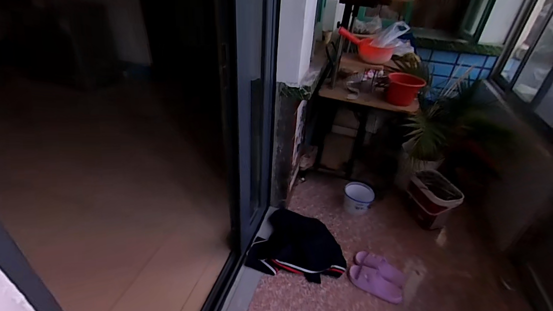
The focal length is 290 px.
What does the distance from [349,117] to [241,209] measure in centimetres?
141.9

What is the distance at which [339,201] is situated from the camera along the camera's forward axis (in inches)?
78.14

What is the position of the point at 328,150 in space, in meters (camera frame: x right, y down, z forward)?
(0.365, -0.037, 2.011)

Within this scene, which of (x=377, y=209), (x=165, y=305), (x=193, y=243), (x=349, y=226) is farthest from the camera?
(x=377, y=209)

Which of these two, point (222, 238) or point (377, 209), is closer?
point (222, 238)

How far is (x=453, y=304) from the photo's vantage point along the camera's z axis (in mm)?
1404

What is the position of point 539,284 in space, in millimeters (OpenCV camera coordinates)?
(1212, 594, 1316)

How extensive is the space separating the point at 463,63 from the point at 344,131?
1072 millimetres

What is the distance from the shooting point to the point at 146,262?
5.054 feet

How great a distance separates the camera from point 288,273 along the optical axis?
151.5 centimetres

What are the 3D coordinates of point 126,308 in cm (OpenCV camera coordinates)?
(-71.8, 73.0, 136.3)

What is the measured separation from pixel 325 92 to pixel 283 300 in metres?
1.124

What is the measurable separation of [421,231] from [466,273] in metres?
0.296

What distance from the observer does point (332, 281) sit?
1.493m

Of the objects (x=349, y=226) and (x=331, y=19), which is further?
(x=331, y=19)

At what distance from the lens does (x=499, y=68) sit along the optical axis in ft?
7.200

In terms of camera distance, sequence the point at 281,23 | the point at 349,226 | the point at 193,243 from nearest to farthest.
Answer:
the point at 281,23, the point at 193,243, the point at 349,226

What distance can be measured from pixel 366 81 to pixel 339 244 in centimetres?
95.2

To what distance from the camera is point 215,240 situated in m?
1.645

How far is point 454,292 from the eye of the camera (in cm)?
143.6

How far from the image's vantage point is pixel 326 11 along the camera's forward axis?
215.6cm

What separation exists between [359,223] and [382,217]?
18.8cm

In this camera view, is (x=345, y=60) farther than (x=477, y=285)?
Yes
